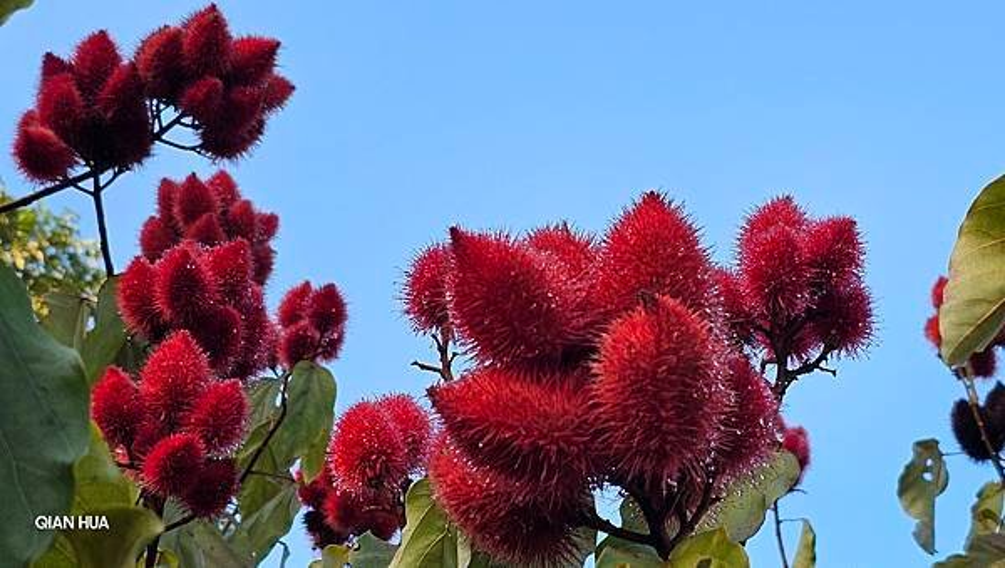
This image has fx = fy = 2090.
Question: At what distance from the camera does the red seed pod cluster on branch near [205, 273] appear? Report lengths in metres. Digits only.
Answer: 0.876

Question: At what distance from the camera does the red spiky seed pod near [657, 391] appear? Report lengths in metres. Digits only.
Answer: 0.624

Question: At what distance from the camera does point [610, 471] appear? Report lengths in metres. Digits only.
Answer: 0.640

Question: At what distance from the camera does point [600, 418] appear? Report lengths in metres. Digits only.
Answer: 0.629

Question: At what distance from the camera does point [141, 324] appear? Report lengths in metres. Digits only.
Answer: 0.883

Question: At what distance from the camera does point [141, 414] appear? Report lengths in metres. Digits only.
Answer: 0.800

